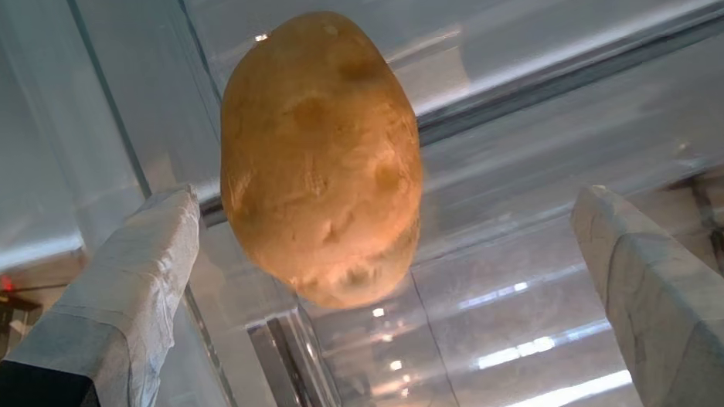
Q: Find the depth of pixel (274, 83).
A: 13.6 cm
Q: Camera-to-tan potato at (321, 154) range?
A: 13.3 cm
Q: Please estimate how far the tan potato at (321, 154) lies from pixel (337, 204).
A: 1.4 cm
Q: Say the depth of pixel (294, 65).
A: 13.6 cm
